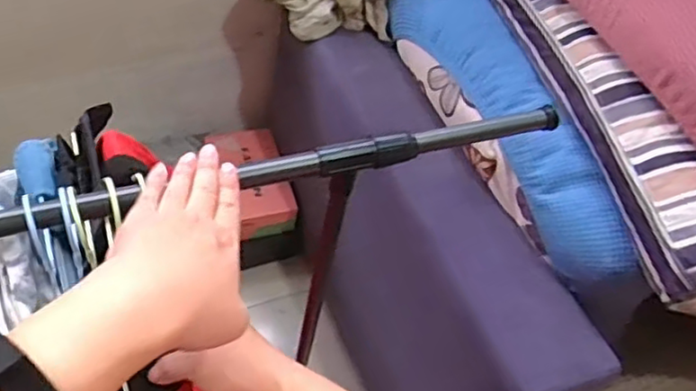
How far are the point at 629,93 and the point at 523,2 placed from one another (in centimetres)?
24.8

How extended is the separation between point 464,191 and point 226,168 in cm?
66.7

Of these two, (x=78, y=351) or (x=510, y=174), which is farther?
(x=510, y=174)

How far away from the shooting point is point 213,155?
506 mm

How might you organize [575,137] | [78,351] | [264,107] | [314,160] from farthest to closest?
[264,107]
[575,137]
[314,160]
[78,351]

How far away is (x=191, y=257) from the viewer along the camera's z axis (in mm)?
394

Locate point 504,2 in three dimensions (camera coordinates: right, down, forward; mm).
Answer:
(275, -351, 1156)

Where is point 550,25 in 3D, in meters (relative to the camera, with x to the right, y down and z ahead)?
(0.333, -0.290, 1.098)

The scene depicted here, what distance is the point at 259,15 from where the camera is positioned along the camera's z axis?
5.055 feet

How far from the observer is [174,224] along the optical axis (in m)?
0.42

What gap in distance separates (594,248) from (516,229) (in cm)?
13.2

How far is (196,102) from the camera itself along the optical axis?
166.8cm

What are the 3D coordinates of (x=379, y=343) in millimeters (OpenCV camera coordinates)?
(55, 311, 1420)

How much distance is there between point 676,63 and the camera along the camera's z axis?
885mm

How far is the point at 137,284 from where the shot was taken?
0.35m

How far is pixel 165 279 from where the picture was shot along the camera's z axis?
36.7 centimetres

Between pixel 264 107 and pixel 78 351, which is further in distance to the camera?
pixel 264 107

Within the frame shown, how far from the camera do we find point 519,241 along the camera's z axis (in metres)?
1.08

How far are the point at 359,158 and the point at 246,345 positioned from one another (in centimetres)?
17.8

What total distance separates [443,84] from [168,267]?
850mm

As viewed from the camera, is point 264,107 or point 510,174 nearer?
point 510,174

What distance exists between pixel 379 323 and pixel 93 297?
110.0cm

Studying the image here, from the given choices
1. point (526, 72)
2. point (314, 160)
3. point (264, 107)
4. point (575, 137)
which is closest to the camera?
point (314, 160)
